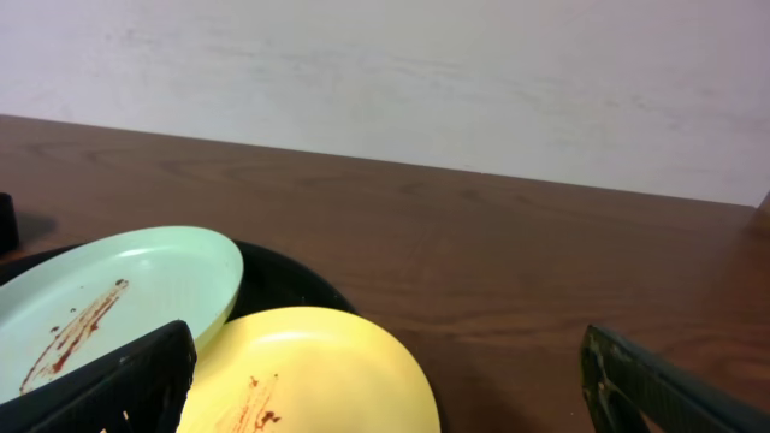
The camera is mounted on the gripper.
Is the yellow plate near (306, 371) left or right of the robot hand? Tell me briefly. Hmm, left.
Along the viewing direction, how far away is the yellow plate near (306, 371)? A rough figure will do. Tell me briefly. About 26 cm from the camera.
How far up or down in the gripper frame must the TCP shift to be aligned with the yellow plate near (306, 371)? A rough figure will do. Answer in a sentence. Shift 13 cm down to line up.
